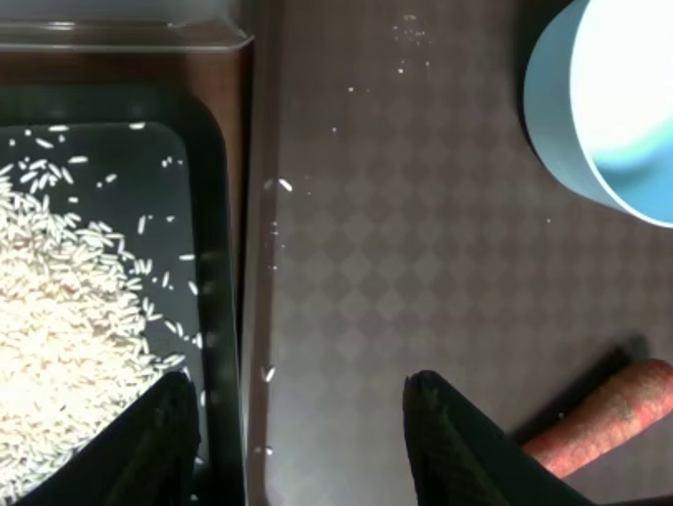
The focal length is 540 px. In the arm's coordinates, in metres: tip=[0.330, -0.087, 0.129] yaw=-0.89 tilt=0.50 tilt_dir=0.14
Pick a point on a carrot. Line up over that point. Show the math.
Carrot: at (635, 398)
Where the gripper would land: (206, 279)
Offset right in the picture ≈ 0.203 m
Offset up in the picture ≈ -0.061 m
Picture right, in the arm's axes = (cos(yaw), sin(yaw)) = (cos(-0.89), sin(-0.89)) = (0.629, -0.777)
Picture up, in the arm's axes = (-sin(yaw), cos(yaw)) = (0.777, 0.629)
Move = offset right · picture right + offset up · picture up = 0.203 · (0.629, -0.777) + (-0.061) · (0.777, 0.629) = (0.080, -0.196) m
Target = tip + move = (0.330, -0.087) + (0.080, -0.196) = (0.410, -0.283) m
Distance to move = √(0.080² + (-0.196)²) = 0.212 m
Lined up before the move (within 0.02 m)? 0.212 ≥ 0.02, so no
